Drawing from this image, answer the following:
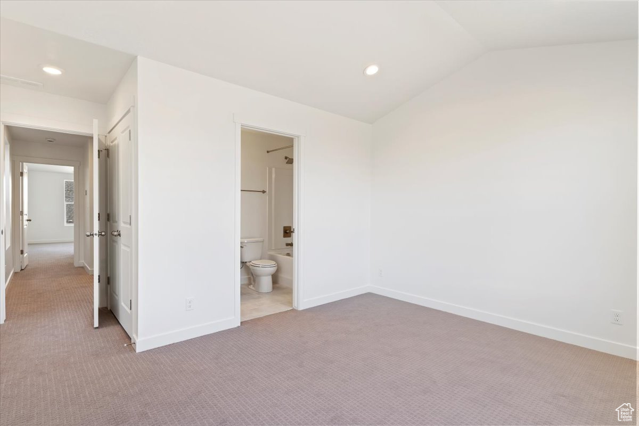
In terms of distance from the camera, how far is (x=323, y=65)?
124 inches

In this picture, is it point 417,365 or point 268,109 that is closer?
point 417,365

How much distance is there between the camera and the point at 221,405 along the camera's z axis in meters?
1.95

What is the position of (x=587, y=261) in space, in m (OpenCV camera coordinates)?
(2.39, 0.43, 2.85)

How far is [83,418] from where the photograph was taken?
180 cm

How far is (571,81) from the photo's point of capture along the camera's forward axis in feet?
9.57

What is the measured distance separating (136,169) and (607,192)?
4.00 meters

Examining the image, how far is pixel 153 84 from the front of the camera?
2.69 m

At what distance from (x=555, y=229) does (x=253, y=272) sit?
3.64m

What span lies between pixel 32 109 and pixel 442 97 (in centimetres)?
453

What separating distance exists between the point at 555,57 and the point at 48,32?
13.8ft

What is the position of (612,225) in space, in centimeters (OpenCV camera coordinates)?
(249, 11, 271)

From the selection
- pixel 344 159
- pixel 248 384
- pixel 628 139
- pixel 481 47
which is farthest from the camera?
pixel 344 159

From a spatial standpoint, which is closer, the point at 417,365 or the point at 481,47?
the point at 417,365

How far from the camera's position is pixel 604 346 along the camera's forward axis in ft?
8.97

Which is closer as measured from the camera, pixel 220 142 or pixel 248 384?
pixel 248 384

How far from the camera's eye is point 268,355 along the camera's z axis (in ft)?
8.59

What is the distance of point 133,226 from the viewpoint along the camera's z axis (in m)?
2.73

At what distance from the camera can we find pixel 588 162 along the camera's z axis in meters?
2.83

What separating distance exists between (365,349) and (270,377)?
878 millimetres

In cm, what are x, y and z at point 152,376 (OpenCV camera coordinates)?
(-118, 116, 227)

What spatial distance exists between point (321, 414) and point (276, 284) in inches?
132

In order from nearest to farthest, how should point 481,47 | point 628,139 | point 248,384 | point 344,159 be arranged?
point 248,384, point 628,139, point 481,47, point 344,159
